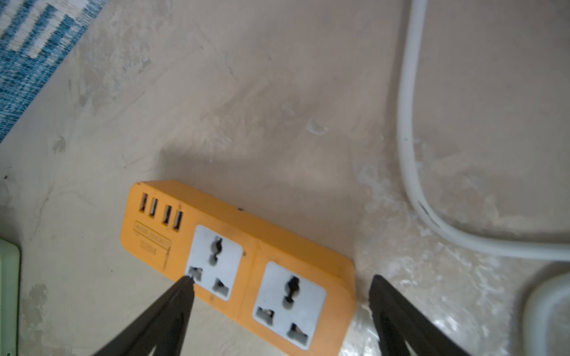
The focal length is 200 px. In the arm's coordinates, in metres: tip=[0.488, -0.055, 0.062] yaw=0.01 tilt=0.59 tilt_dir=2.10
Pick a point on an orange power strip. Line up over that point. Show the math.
Orange power strip: at (271, 246)
Going straight down, the gripper lands at: (291, 277)
Gap right in the image ~ -0.012 m
Gap up in the image ~ 0.014 m
Image right, in the arm's axes = (cos(yaw), sin(yaw)) = (cos(0.01), sin(0.01)) = (1.000, 0.010)
Image up, in the arm's axes = (-sin(yaw), cos(yaw)) = (-0.010, 1.000)
Move = gap right * image right + gap up * image up = -0.012 * (1.000, 0.010) + 0.014 * (-0.010, 1.000) = (-0.012, 0.014) m
New position = tip + move = (0.488, -0.055) + (-0.012, 0.014) = (0.476, -0.041) m
Length of the move = sqrt((-0.012)**2 + 0.014**2) = 0.018 m
Lined up already (within 0.02 m)? 0.018 < 0.02, so yes
